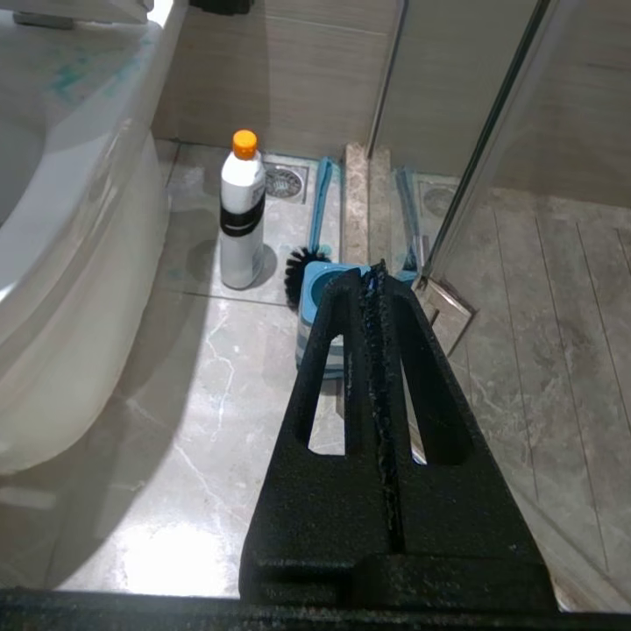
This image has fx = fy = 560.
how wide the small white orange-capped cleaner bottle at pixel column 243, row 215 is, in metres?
0.064 metres
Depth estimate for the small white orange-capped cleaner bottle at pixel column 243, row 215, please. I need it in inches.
31.3 inches
